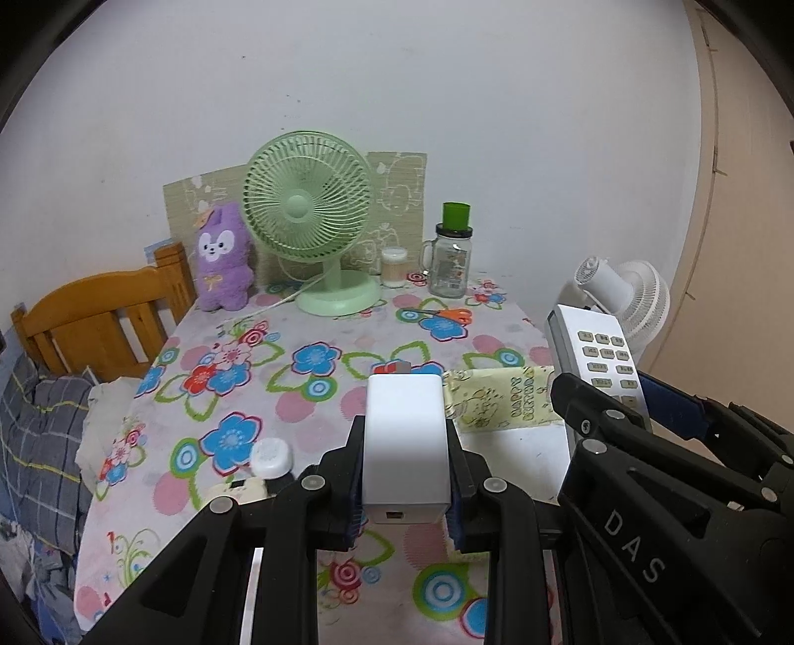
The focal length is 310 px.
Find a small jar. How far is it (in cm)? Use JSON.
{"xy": [394, 265], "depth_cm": 61.4}
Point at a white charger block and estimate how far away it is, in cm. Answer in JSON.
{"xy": [403, 441], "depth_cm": 8.8}
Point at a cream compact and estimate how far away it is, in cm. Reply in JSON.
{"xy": [245, 487], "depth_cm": 25.5}
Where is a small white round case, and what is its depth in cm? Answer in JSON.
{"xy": [270, 459], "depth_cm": 27.3}
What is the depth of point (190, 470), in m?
0.272
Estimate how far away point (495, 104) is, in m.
0.492
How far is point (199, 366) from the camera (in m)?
0.420
